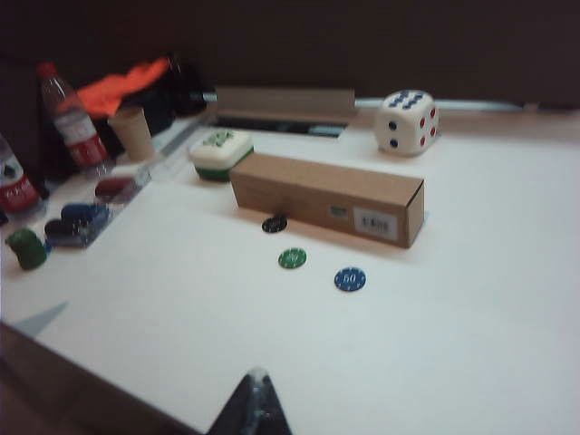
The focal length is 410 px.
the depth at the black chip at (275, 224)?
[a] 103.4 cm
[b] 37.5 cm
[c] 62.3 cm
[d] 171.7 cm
c

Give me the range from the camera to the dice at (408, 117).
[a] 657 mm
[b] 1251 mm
a

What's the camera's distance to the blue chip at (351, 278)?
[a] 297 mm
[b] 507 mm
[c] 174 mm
b

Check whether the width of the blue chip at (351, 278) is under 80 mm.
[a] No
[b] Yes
b

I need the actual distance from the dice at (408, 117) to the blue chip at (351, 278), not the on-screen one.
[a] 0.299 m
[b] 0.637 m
a

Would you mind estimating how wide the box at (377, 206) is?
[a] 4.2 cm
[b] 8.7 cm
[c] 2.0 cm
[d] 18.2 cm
b

